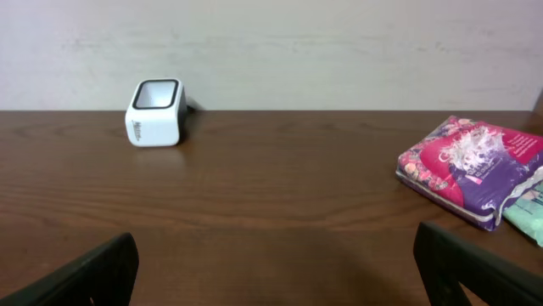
Side of the teal packet at pixel 523,213 with respect to the end effector: left or right?
Answer: Right.
Give the depth of the teal packet at pixel 523,213 relative to the camera.
Answer: 304 mm.
